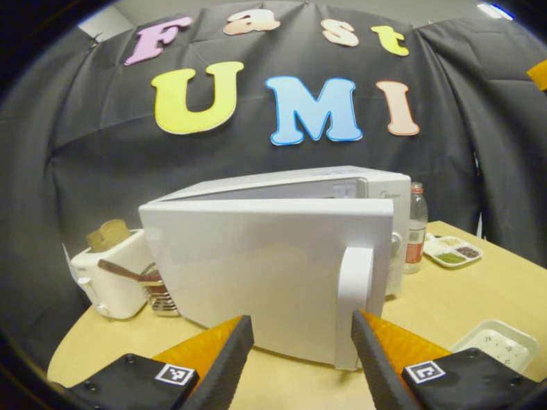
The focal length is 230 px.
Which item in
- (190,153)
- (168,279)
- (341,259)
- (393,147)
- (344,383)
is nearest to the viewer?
(341,259)

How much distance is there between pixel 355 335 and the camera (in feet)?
0.368

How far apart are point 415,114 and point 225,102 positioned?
2.701ft

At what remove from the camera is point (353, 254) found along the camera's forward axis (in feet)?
0.510

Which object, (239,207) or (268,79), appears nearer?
(239,207)

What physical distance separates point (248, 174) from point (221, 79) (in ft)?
1.415

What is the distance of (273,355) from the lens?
273 mm

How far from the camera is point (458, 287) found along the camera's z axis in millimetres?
326

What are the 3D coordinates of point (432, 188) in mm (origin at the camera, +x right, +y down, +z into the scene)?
(709, -99, 809)

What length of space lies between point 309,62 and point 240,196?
778 millimetres

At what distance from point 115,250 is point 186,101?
0.604 m

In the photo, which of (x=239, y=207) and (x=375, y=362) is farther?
(x=239, y=207)

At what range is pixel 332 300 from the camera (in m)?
0.183

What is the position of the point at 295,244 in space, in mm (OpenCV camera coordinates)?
(18, 38, 184)

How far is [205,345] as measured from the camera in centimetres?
9.4

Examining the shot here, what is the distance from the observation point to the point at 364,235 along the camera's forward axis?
0.156m

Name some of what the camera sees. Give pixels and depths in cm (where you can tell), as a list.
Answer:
- microwave door (265, 271): 21.0 cm
- toaster (108, 280)
- small holder (161, 299): 39.0 cm

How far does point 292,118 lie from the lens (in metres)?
0.737
